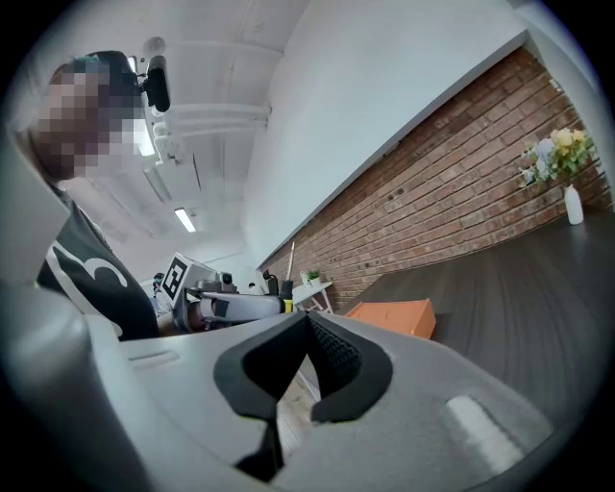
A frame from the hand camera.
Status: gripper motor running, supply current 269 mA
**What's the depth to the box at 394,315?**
0.33 metres

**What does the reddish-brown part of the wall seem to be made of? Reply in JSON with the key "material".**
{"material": "brick"}

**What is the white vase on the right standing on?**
The dark tabletop

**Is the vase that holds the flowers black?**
No, the vase is white.

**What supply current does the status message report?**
269 mA

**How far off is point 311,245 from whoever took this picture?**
1.62 metres

